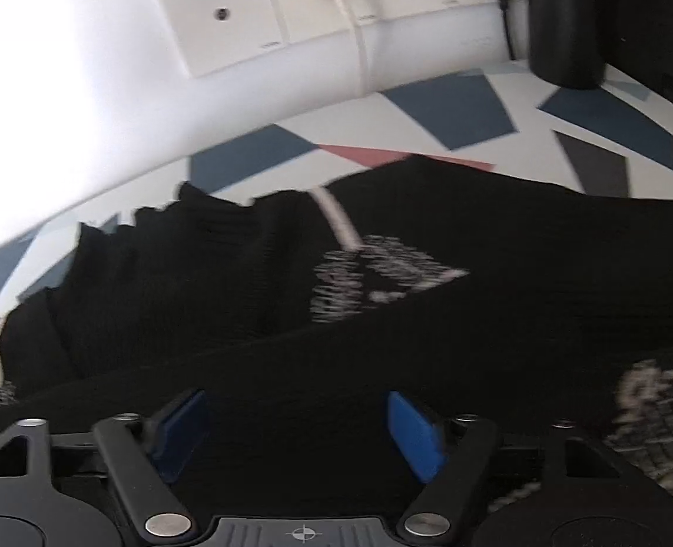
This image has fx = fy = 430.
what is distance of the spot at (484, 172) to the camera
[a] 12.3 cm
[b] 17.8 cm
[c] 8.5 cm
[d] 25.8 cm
d
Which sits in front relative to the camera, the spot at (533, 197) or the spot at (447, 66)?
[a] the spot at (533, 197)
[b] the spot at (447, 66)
a
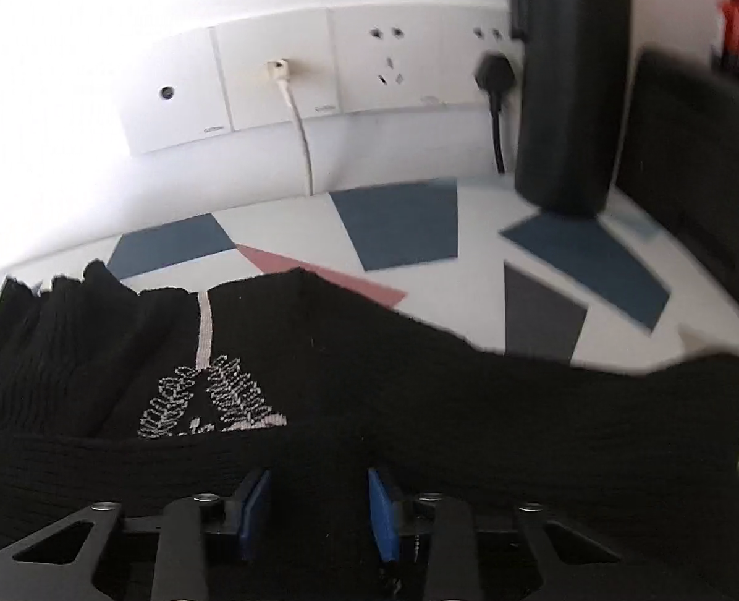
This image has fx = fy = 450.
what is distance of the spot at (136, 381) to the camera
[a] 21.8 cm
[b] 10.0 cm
a
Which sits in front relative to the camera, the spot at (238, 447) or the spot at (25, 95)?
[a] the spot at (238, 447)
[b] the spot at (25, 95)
a
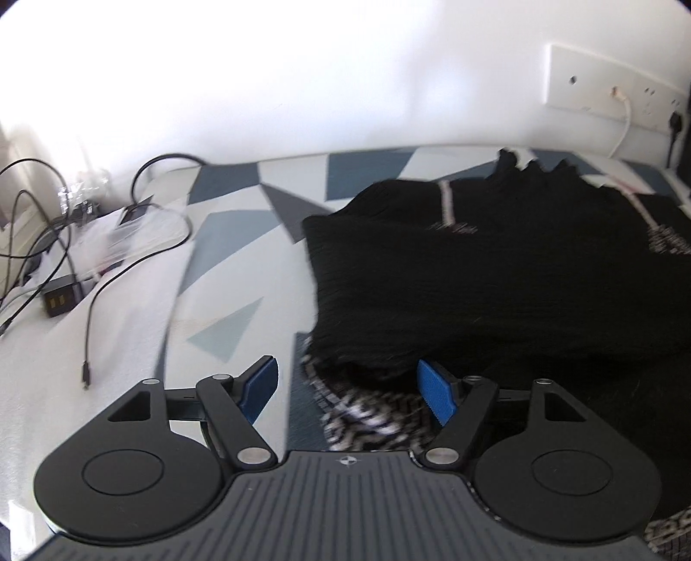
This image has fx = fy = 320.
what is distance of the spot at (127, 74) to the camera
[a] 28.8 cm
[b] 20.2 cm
a
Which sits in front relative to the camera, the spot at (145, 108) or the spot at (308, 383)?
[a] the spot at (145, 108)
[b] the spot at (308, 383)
b
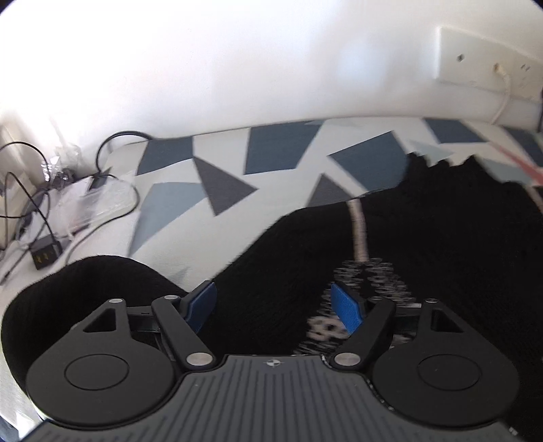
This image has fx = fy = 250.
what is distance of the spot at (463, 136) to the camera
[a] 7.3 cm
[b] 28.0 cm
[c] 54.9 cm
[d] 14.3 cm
b
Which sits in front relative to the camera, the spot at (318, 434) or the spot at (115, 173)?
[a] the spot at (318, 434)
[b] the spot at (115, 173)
a
